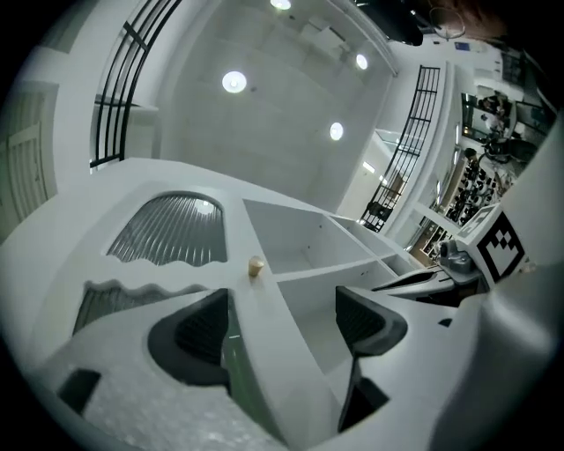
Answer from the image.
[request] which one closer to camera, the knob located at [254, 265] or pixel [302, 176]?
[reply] Checking the knob located at [254, 265] against pixel [302, 176], the one with less depth is the knob located at [254, 265].
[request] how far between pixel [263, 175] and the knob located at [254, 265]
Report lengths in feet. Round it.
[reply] distance from pixel [263, 175] to the knob located at [254, 265] is roughly 16 feet
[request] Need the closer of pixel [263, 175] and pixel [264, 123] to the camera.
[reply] Between pixel [263, 175] and pixel [264, 123], the lens is nearest to pixel [264, 123].
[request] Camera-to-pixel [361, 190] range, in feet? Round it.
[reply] Pixel [361, 190] appears at a camera distance of 20 feet.
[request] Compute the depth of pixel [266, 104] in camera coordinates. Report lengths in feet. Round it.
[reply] From the lens, pixel [266, 104] is about 11 feet away.
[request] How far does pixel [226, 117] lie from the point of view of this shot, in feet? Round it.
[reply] The image puts pixel [226, 117] at a depth of 10 feet.
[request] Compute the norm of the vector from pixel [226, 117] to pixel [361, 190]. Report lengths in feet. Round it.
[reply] Between pixel [226, 117] and pixel [361, 190], the distance is 22 feet.
